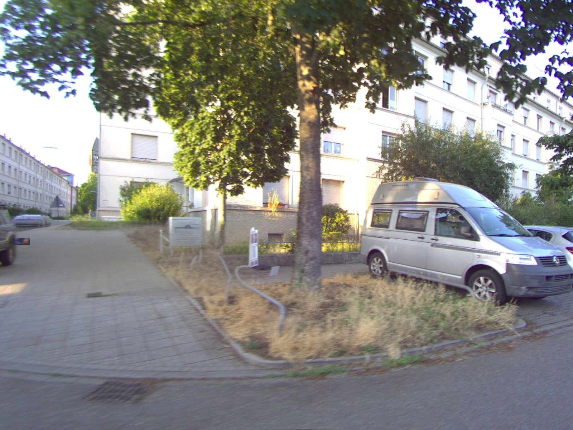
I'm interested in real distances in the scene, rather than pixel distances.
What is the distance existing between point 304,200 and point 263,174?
6710mm

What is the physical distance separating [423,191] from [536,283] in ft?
9.43

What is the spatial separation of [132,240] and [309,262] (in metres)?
3.67

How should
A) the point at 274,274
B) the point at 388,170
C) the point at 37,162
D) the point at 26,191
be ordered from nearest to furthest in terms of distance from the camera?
the point at 274,274 → the point at 388,170 → the point at 26,191 → the point at 37,162

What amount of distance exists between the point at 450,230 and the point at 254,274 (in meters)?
4.55

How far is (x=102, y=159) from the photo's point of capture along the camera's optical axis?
75.0 feet

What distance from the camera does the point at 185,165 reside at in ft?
39.7

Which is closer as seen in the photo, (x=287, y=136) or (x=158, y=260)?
(x=158, y=260)

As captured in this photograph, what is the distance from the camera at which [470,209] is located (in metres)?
8.35

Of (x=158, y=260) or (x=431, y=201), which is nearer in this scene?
(x=431, y=201)

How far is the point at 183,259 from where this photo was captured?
9274mm

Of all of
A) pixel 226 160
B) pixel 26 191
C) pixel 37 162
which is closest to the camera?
pixel 226 160

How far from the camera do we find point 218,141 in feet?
42.5

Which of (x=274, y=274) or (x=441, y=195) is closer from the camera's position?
(x=441, y=195)

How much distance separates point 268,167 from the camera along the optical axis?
13.3m

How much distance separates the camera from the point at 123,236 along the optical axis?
7.28 m

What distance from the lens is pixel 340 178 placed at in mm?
20661

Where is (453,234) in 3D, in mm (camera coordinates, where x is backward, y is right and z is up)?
(-7044, 3408, -390)

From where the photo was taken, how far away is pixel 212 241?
8094 mm

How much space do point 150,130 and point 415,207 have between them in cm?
2064

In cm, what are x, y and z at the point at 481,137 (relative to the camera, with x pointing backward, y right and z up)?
(-1666, 946, 363)

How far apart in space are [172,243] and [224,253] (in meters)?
1.20

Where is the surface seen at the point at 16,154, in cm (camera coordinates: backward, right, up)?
(-6591, -4836, 1042)
